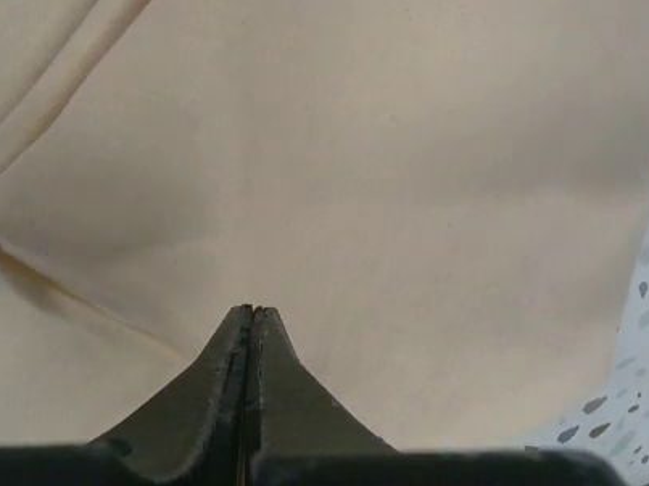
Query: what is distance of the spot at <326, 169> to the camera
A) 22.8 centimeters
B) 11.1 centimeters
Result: A
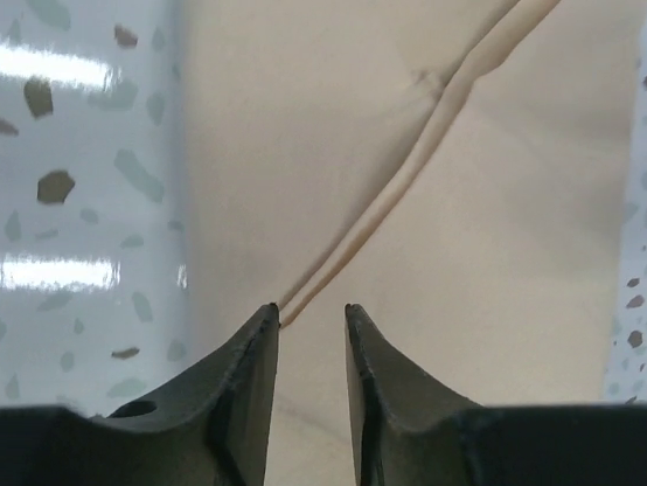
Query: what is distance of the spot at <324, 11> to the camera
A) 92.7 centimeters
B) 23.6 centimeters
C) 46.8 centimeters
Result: B
